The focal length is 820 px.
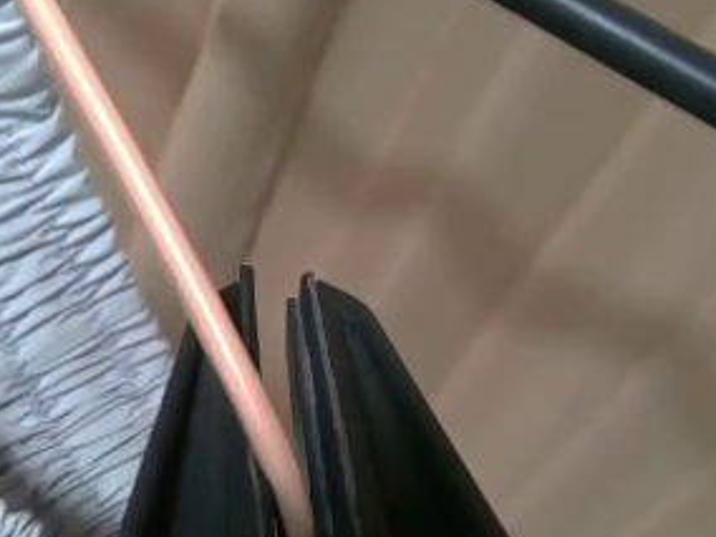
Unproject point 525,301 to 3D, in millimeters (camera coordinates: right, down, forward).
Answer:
(118, 25, 617)

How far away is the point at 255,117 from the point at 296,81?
0.138 feet

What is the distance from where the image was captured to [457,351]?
25.91 inches

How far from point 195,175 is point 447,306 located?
0.222m

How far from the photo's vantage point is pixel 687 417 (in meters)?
0.624

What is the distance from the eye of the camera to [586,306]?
0.606m

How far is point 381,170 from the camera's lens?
1.971ft

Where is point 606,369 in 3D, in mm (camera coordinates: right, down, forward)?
(177, 75, 626)

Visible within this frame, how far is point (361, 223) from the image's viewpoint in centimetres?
62.5

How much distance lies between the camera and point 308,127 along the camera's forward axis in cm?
60.1

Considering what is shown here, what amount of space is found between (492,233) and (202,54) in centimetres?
24.3

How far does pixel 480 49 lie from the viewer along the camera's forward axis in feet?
1.773

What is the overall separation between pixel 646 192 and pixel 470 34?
149mm

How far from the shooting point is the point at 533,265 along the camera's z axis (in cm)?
60.2

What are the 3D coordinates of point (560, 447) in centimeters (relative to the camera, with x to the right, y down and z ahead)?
(15.8, 14.3, 67.1)

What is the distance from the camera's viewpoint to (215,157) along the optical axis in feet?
2.080

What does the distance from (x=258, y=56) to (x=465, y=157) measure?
159mm
